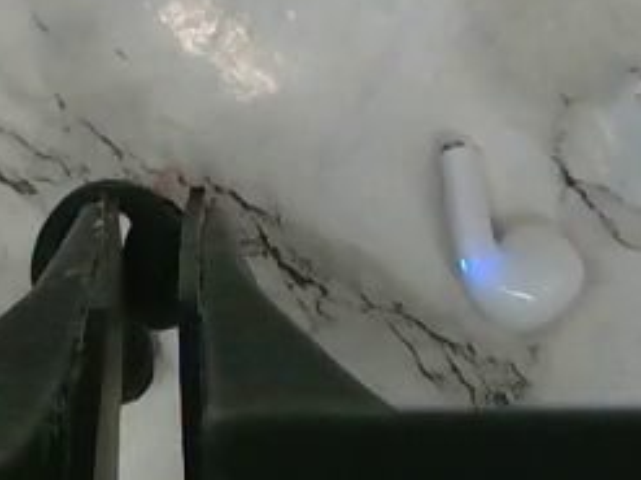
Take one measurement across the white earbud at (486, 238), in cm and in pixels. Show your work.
True span ≈ 2.5 cm
Endpoints: (445, 197), (561, 313)
Apparent span = √((561 − 445)² + (313 − 197)²) = 164 px
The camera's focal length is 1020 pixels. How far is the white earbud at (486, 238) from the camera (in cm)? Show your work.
Distance = focal length × true span ÷ apparent span = 1020 × 2.5 ÷ 164 = 15.5 cm
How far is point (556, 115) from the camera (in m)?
0.167
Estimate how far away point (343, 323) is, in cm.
18.3
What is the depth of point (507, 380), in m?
0.176
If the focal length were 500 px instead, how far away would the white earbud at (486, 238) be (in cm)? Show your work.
Distance = focal length × true span ÷ apparent span = 500 × 2.5 ÷ 164 = 7.6 cm
